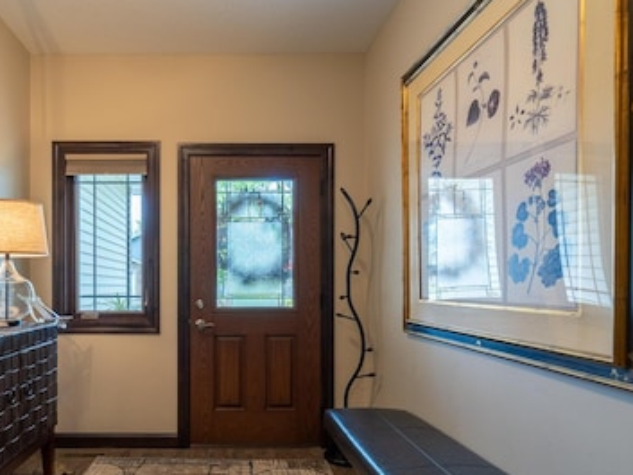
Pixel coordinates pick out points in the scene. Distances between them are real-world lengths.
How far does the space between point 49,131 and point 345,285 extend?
2.41 meters

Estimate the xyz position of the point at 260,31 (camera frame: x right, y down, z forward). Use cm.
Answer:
(-40, -134, 337)

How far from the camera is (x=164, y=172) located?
3.44 meters

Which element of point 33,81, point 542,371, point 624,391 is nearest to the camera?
point 624,391

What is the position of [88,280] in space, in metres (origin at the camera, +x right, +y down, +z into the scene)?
(-1.67, 0.31, 3.31)

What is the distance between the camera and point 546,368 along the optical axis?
1654 millimetres

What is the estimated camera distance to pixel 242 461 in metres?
3.07

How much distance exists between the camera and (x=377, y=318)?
133 inches

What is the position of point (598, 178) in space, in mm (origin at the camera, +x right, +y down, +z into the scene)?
(720, -143, 1505)

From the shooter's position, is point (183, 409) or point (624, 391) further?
point (183, 409)

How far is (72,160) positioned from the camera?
3.33m

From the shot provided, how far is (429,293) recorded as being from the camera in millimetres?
2571

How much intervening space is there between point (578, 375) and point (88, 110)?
130 inches

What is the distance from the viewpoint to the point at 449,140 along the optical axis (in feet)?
7.89

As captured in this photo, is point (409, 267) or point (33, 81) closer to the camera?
point (409, 267)

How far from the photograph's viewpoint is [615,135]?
1.46 metres

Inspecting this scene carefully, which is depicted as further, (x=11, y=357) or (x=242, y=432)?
(x=242, y=432)

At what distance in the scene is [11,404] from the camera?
1841 millimetres

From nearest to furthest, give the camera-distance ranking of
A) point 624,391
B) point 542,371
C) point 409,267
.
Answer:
point 624,391
point 542,371
point 409,267

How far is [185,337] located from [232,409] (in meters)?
0.62

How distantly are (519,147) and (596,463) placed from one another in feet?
3.32

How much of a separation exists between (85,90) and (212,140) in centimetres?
99

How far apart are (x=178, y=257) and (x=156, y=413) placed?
1.14 metres
